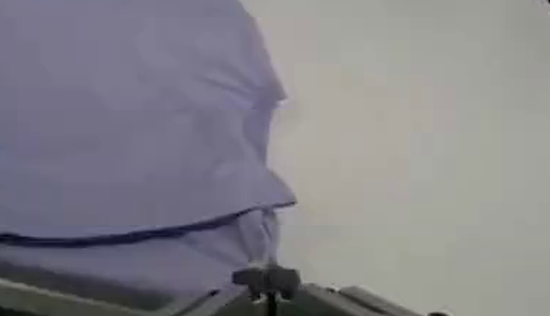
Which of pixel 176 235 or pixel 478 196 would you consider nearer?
pixel 176 235

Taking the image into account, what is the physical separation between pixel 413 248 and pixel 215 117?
0.516 ft

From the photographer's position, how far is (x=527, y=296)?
28.3 cm

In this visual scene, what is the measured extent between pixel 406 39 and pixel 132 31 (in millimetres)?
265

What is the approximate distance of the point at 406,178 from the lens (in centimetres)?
33.6

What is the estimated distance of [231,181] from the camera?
0.957 ft

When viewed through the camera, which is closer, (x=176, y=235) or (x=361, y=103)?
(x=176, y=235)

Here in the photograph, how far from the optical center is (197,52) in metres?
0.39

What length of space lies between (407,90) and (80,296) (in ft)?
1.01

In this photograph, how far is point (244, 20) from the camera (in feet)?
1.44

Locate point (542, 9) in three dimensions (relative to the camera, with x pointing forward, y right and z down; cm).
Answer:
(62.7, 33.9, -18.8)

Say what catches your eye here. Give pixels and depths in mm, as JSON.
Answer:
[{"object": "T-shirt", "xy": [48, 90], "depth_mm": 320}]

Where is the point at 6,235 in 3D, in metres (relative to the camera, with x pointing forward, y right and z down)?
(0.237, -0.138, 0.040)

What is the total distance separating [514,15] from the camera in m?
0.59

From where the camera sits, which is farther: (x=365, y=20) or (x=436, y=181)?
(x=365, y=20)

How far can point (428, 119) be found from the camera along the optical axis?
1.293 ft

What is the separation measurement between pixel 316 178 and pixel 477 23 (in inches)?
13.72

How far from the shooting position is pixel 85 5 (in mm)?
404
